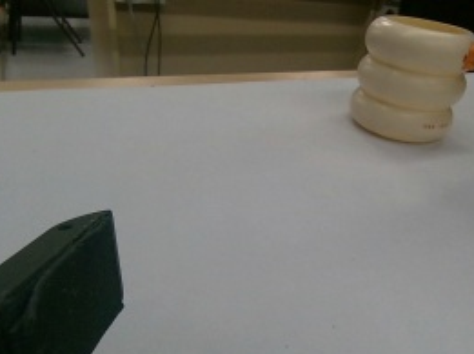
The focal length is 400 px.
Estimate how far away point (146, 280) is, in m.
0.19
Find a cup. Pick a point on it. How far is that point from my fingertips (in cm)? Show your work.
Where the fingertips would meet: at (307, 225), depth ≈ 11.2 cm
Cup: at (414, 82), depth ≈ 34.5 cm
Forward = object depth − fingertip depth = 34.5 − 11.2 = 23.3 cm
Right of the fingertips ≈ 11.5 cm
Down from the fingertips ≈ -12.1 cm
Straight-line distance = √(forward² + right² + down²) = √(23.3² + 11.5² + (-12.1)²) = 28.7 cm
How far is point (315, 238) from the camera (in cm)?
23.8
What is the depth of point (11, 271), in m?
0.06
